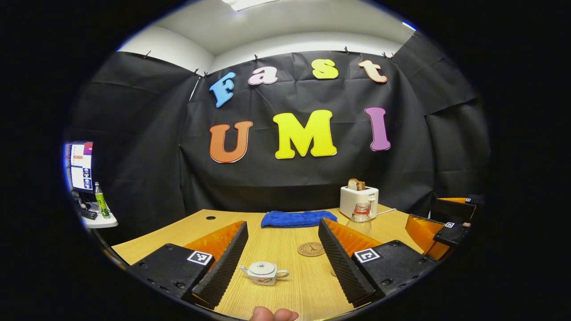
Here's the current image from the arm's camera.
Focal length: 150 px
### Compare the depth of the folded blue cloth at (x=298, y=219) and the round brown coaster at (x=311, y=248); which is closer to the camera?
The round brown coaster is closer to the camera.

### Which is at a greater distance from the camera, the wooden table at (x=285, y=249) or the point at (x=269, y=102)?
The farther one is the point at (x=269, y=102).

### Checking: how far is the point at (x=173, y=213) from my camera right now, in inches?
Its depth is about 26.1 inches.

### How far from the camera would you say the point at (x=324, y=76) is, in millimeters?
It's roughly 779 millimeters from the lens.

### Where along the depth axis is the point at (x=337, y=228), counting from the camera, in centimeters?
About 11.8 centimeters.

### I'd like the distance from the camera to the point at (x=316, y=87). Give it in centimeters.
Close to 78.2 centimeters.

